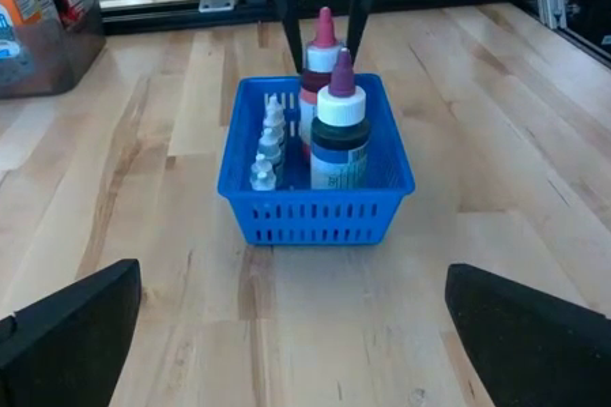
For the fingers to line up with the tiny white-capped bottle near <266, 178>, the hand should shift 0.4 cm left.
The range from the camera to the blue basket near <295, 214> is 26.8 cm.
